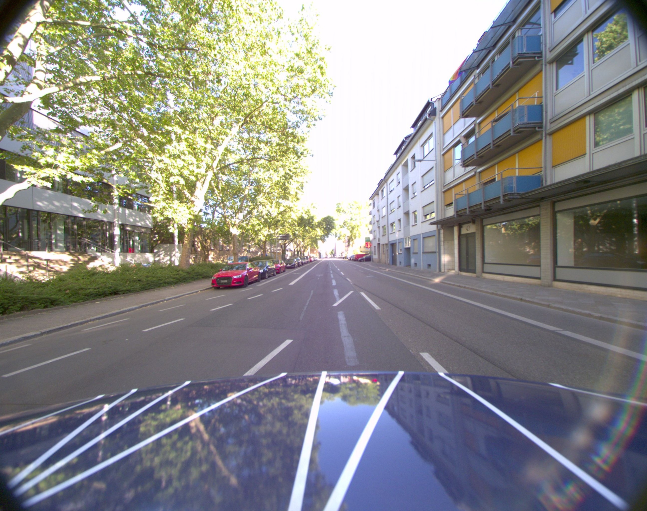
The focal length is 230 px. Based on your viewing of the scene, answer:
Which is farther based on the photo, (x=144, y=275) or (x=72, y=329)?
(x=144, y=275)

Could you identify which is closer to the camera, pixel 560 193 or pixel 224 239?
pixel 560 193

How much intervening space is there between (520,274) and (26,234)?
3201 cm

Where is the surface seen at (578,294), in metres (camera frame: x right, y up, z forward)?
(8.88, -1.26, 7.96)

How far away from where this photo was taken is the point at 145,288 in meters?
10.8

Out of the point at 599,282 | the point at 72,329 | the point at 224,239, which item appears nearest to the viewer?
the point at 72,329

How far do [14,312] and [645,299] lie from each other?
17.6m

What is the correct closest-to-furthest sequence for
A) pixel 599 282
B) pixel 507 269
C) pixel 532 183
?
pixel 599 282 < pixel 532 183 < pixel 507 269

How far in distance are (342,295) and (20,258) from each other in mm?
17947

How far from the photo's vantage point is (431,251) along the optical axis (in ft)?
63.0

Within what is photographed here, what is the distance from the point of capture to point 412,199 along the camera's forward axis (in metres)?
22.9

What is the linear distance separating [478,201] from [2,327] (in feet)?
56.1

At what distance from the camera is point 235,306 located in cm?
825

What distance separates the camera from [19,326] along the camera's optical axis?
19.8 feet

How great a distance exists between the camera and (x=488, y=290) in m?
9.83

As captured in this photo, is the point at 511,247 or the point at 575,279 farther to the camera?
the point at 511,247

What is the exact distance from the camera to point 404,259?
1027 inches

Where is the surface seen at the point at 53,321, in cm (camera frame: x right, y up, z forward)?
(-783, -182, 655)

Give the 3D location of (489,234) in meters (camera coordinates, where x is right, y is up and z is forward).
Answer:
(9.24, 1.32, 12.77)

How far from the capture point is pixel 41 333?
5563 mm

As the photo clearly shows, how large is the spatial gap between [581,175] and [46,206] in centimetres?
3171

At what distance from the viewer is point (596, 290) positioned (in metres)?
7.44

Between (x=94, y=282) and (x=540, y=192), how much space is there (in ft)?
57.4
